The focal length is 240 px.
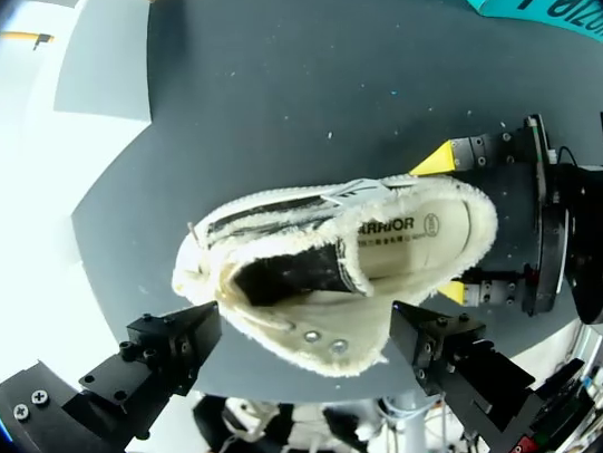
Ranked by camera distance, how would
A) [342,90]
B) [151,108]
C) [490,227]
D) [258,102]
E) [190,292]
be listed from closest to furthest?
[490,227], [190,292], [342,90], [258,102], [151,108]

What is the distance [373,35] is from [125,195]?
35.5 cm

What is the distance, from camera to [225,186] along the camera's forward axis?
21.7 centimetres

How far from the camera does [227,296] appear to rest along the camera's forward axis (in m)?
0.140

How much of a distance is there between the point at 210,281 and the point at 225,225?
4.6 centimetres

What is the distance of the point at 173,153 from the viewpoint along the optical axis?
8.95 inches

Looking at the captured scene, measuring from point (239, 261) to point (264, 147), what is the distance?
0.378 feet

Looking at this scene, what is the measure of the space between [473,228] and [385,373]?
18.0 centimetres

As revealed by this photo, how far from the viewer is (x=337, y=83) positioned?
173mm

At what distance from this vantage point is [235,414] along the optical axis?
1421mm

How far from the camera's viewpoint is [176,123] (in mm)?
220

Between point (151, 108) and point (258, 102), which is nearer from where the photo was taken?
point (258, 102)

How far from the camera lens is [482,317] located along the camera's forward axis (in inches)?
6.83

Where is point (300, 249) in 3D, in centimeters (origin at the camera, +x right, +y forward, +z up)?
(0.0, 10.2, -1.0)

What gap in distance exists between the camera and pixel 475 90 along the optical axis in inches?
5.50

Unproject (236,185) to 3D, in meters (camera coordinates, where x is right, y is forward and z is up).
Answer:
(-0.061, 0.214, 0.038)

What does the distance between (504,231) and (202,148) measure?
0.995 feet

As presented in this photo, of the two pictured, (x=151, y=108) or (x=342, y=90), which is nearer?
(x=342, y=90)

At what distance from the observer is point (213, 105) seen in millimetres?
205

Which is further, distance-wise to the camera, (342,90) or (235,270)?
(342,90)

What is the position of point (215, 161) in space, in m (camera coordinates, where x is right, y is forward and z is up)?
(-0.084, 0.215, 0.064)

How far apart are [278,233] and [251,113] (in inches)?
5.62

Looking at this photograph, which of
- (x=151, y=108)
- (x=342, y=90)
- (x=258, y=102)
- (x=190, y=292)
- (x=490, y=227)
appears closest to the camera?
(x=490, y=227)
